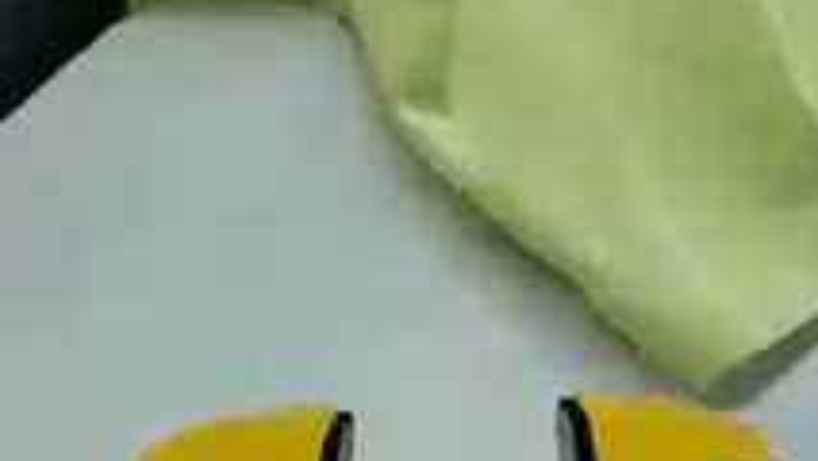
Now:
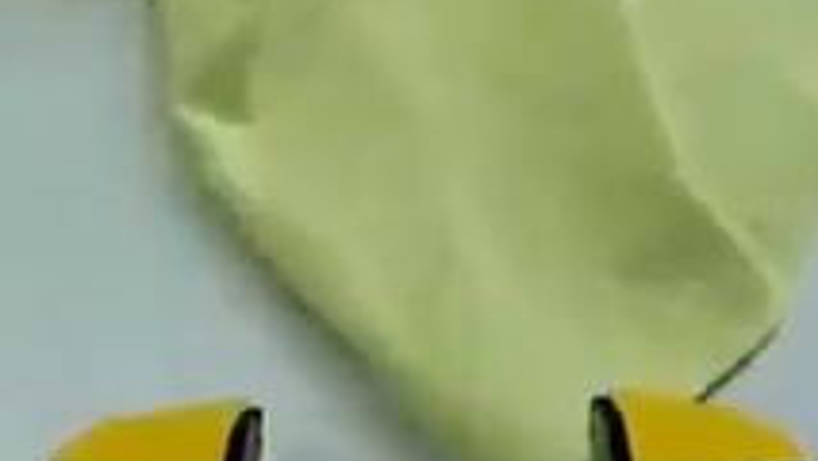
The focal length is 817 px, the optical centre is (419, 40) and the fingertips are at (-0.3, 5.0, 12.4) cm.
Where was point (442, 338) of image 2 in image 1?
[639, 267]
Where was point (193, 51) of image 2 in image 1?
[398, 65]
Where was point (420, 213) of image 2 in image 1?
[600, 171]
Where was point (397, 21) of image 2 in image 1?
[562, 18]
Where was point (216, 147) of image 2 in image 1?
[432, 138]
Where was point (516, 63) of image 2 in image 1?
[666, 41]
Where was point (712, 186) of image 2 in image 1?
out of view
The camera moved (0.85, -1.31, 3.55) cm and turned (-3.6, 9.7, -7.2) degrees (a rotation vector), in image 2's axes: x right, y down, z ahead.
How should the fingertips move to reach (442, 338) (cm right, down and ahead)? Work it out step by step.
Same point in image 1: (639, 267)
Lens distortion: large, but it has little effect on this depth
Without the rotation = (639, 267) rotated by (3.6, -9.7, 7.2) degrees = (468, 223)
Disparity in y = 223 − 338 = -115 px
Pixels from centre = 223 − 40 = 183 px
Depth = (focal length × move down − pixels from centre × move ahead) ÷ disparity = (817 × (-1.31) − 183 × 3.55) ÷ (-115) = (-1070.27 − 649.65) ÷ (-115) = -1719.92 ÷ (-115) = 15.0 cm
Right of the camera ≈ 0.4 cm
Down from the camera ≈ 5.7 cm
Offset = (right, down, depth) − fingertips = (0.4, 5.7, 15.0) − (-0.3, 5.0, 12.4) = (0.7, 0.7, 2.6) cm
Between the fingers? no
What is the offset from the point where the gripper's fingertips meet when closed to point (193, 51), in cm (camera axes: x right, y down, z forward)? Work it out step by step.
Same point in image 1: (398, 65)
Lens distortion: too large to triangulate
Estimated depth ≈ 17.3 cm
Right of the camera = (x − centre x) × depth ÷ focal length = (193 − 419) × 17.3 ÷ 817 = -4.8 cm
Down from the camera = (y − centre y) × depth ÷ focal length = (51 − 40) × 17.3 ÷ 817 = 0.2 cm
Offset = (right, down, depth) − fingertips = (-4.8, 0.2, 17.3) − (-0.3, 5.0, 12.4) = (-4.5, -4.8, 4.9) cm
Between the fingers? no
